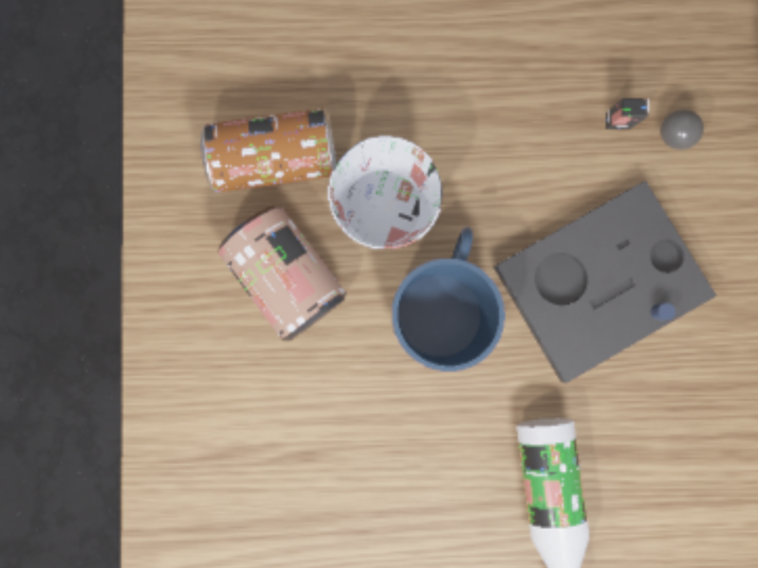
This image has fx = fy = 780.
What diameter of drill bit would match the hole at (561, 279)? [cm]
5
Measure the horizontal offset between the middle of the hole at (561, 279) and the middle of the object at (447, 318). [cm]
12
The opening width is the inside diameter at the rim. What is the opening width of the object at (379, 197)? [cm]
10
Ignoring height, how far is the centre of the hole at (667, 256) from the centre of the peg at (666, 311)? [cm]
5
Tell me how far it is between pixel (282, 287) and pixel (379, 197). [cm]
14
